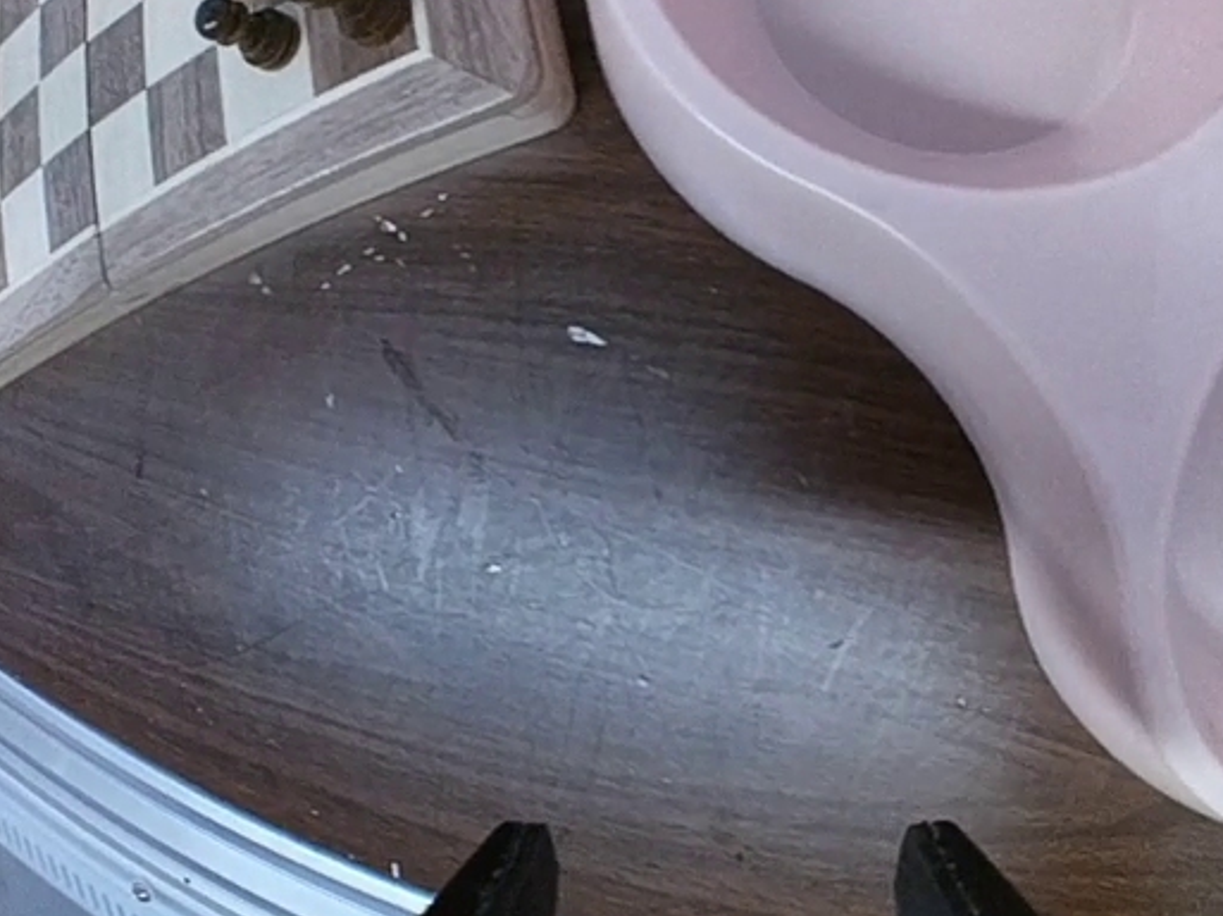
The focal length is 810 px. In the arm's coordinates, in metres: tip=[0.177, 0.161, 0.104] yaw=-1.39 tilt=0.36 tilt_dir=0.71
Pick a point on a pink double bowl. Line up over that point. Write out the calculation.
Pink double bowl: pixel (861, 29)
Where the gripper would land: (801, 620)
Offset right in the image ≈ 0.017 m
Offset up in the image ≈ 0.136 m
Image right, in the arm's axes = (cos(yaw), sin(yaw)) = (cos(-1.39), sin(-1.39)) = (0.180, -0.984)
Image up, in the arm's axes = (-sin(yaw), cos(yaw)) = (0.984, 0.180)
Move = offset right × image right + offset up × image up = 0.017 × (0.180, -0.984) + 0.136 × (0.984, 0.180) = (0.137, 0.008) m
Goal = tip + move = (0.177, 0.161) + (0.137, 0.008) = (0.314, 0.169) m
Distance to move = √(0.137² + 0.008²) = 0.137 m
Lined up to begin with (within 0.02 m)? 0.137 ≥ 0.02, so no
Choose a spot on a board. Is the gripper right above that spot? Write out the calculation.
Board: pixel (146, 156)
Where the gripper would land: (801, 620)
Offset right in the image ≈ -0.171 m
Offset up in the image ≈ 0.125 m
Image right, in the arm's axes = (cos(yaw), sin(yaw)) = (cos(-1.39), sin(-1.39)) = (0.180, -0.984)
Image up, in the arm's axes = (-sin(yaw), cos(yaw)) = (0.984, 0.180)
Move = offset right × image right + offset up × image up = -0.171 × (0.180, -0.984) + 0.125 × (0.984, 0.180) = (0.092, 0.191) m
Goal = tip + move = (0.177, 0.161) + (0.092, 0.191) = (0.269, 0.352) m
Distance to move = √(0.092² + 0.191²) = 0.212 m
Lined up (within 0.02 m)? 0.212 ≥ 0.02, so no
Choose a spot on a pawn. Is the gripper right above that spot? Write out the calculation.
Pawn: pixel (263, 34)
Where the gripper would land: (801, 620)
Offset right in the image ≈ -0.119 m
Offset up in the image ≈ 0.145 m
Image right, in the arm's axes = (cos(yaw), sin(yaw)) = (cos(-1.39), sin(-1.39)) = (0.180, -0.984)
Image up, in the arm's axes = (-sin(yaw), cos(yaw)) = (0.984, 0.180)
Move = offset right × image right + offset up × image up = -0.119 × (0.180, -0.984) + 0.145 × (0.984, 0.180) = (0.121, 0.143) m
Goal = tip + move = (0.177, 0.161) + (0.121, 0.143) = (0.298, 0.304) m
Distance to move = √(0.121² + 0.143²) = 0.187 m
Lined up (within 0.02 m)? 0.187 ≥ 0.02, so no
